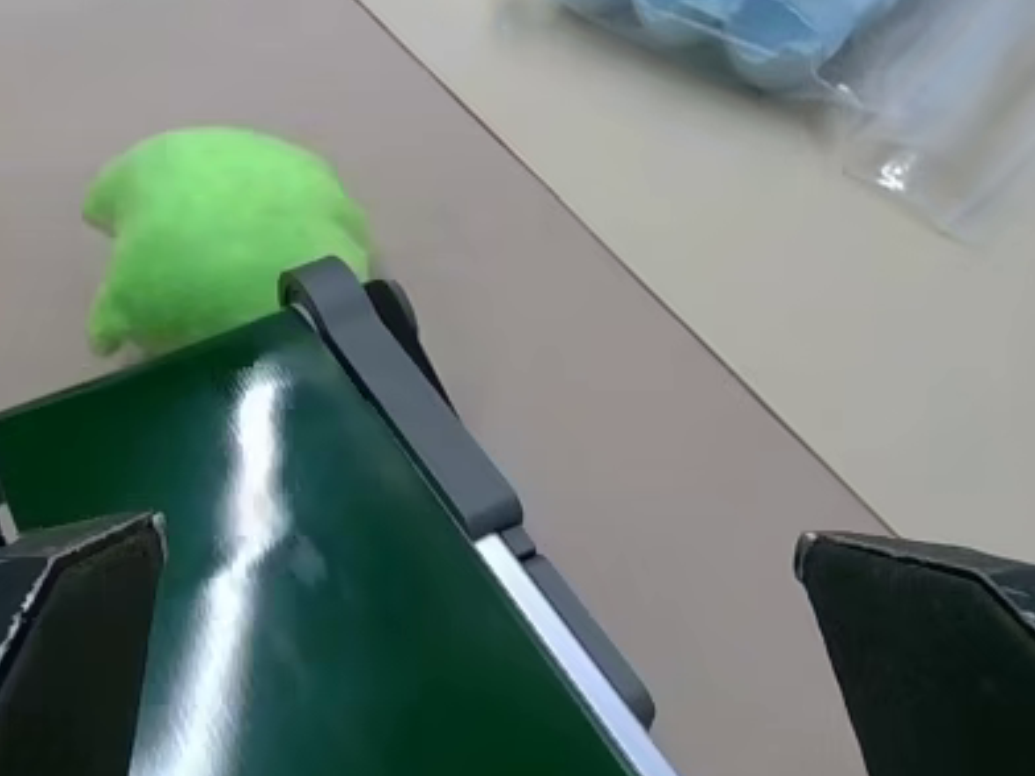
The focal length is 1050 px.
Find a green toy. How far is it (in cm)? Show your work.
Pixel: (207, 209)
Edge pixels: (111, 260), (339, 184)
Size in the image = √((339 - 111)² + (260 - 184)²) = 240 px
Physical size ≈ 7.1 cm
Depth = focal length · physical size / size in the image = 1050 · 7.1 / 240 = 31.1 cm
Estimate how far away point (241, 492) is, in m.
0.211
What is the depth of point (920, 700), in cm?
8.2
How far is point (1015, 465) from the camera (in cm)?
30.3
